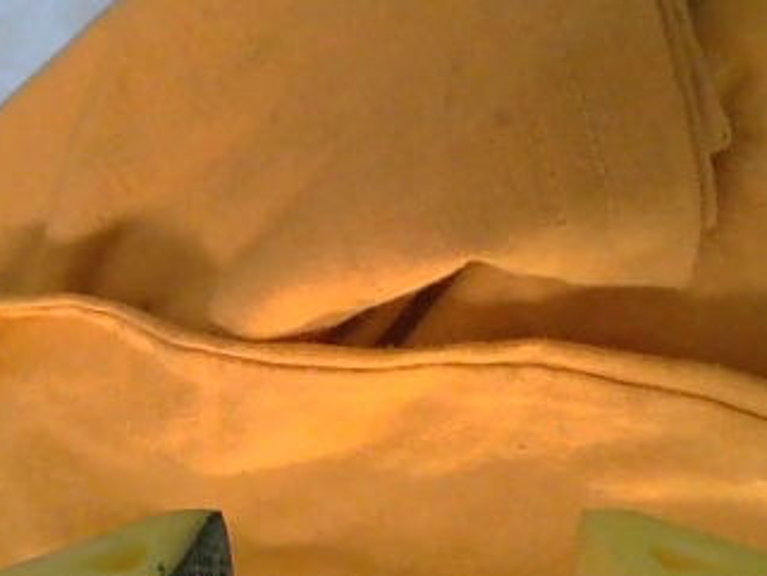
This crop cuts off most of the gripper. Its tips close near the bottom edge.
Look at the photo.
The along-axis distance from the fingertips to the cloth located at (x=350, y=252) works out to 7 cm.
